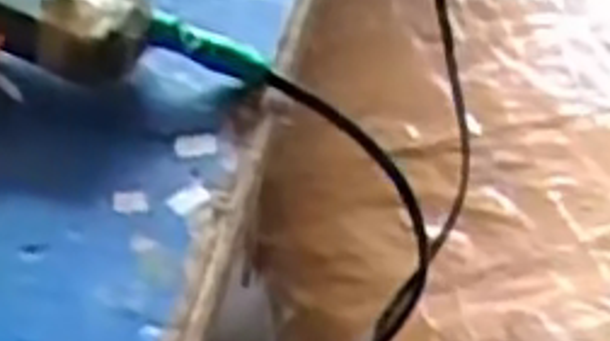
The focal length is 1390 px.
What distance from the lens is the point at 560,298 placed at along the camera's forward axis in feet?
2.115

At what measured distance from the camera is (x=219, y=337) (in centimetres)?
113.4

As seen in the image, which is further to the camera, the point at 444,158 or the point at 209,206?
the point at 444,158

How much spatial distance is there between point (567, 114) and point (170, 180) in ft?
1.171

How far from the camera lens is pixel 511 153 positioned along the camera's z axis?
2.328 feet

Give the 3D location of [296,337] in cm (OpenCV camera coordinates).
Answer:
(-0.4, 8.0, 67.0)

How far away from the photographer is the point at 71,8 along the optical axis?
0.424 meters

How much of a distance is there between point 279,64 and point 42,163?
8.6 cm

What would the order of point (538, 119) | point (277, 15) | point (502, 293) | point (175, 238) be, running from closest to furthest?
1. point (175, 238)
2. point (277, 15)
3. point (502, 293)
4. point (538, 119)

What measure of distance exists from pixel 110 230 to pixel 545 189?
34.0 cm

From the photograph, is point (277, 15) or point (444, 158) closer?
point (277, 15)

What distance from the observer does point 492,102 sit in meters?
0.728

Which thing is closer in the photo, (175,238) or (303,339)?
(175,238)

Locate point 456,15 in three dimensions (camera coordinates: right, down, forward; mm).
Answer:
(84, -86, 774)

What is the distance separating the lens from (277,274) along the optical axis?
68.9 centimetres

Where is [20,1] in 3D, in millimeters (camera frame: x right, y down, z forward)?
(-88, -52, 425)

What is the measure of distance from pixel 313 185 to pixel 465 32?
0.134 metres

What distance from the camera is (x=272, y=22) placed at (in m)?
0.464

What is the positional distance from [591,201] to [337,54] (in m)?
0.188

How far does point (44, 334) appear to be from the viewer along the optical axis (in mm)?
370

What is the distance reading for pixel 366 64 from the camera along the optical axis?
79.5 cm

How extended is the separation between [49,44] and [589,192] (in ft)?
1.120

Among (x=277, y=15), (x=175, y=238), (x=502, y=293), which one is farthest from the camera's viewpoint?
(x=502, y=293)
